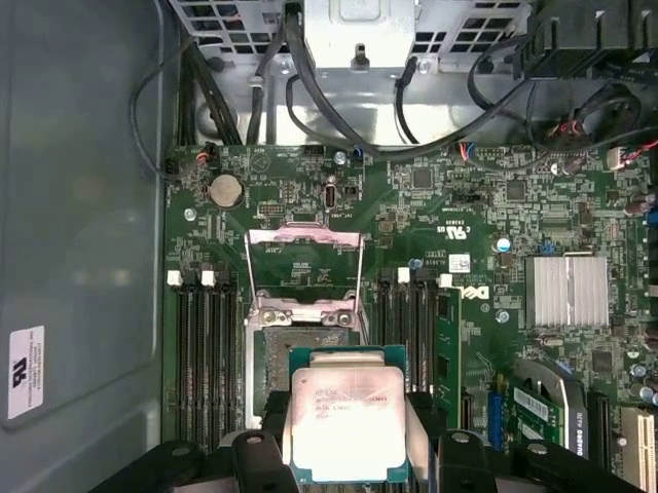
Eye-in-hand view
What's the distance to the cpu cover at pixel (305, 233) from the camera position?
1. 9.9 in
2. 4.4 in
3. 6.6 in
1. 9.9 in
Ranking point (166, 458) and point (74, 117) by distance from the camera, which comes out farther?
1. point (74, 117)
2. point (166, 458)
1. point (74, 117)
Depth of point (361, 169) minus depth of point (578, 402)?
1. 2.9 in
2. 0.7 in
3. 1.4 in
4. 6.0 in
1. 2.9 in
how far is it the cpu cover at pixel (305, 233) to point (361, 169)
1. 1.0 in
2. 2.1 in
3. 0.5 in
2. 2.1 in
Which sits in front relative to the camera, point (309, 75) or point (277, 479)?
1. point (277, 479)
2. point (309, 75)
1. point (277, 479)
Tell me the distance from the camera to point (85, 218).
1. 30.0 in
2. 11.5 in
3. 7.1 in
4. 18.6 in
3. 7.1 in
